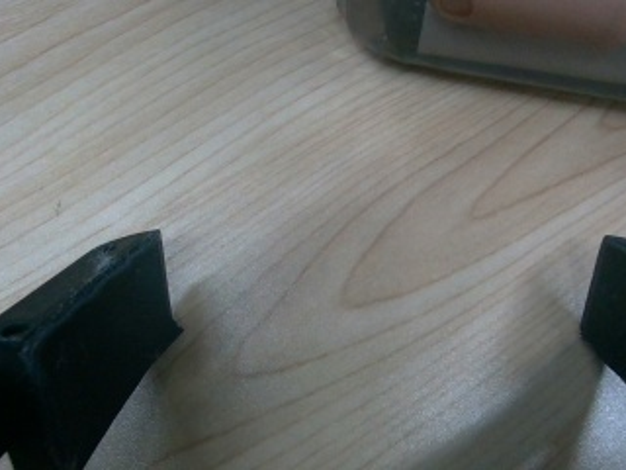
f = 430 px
(1) Check whether the distance from the camera to pixel (x=34, y=134) is below 10 cm. Return a boolean.
Solution: false
(2) Estimate how far pixel (x=124, y=367) lies from pixel (x=580, y=173) in the physical scene. (Unit: centimeters)
Solution: 11.8
(3) Distance of pixel (x=173, y=79) from the lens in centimeters?
Solution: 13.1
(4) I'd like the distance from the camera to pixel (x=580, y=173). (Unit: centimeters)
Solution: 11.1
